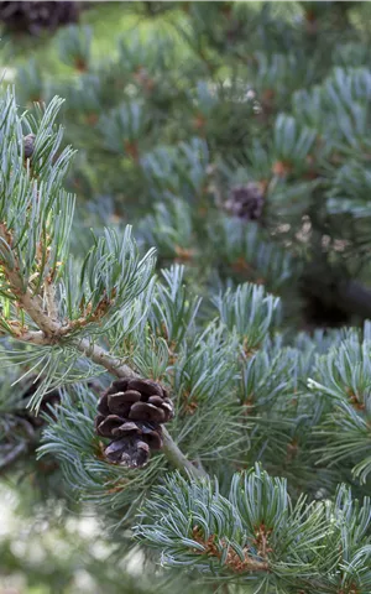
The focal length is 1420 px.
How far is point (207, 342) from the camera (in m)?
1.050
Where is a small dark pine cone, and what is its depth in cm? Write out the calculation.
Location: (132, 420)
Endpoints: (121, 464), (142, 380)
Apparent size = sqrt((142 - 121)^2 + (464 - 380)^2) = 87 px
Physical size: about 5.7 cm
Distance = focal length * physical size / apparent size = 1420 * 5.7 / 87 = 93.0 cm
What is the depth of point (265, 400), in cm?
108.4
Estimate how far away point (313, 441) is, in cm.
110.9
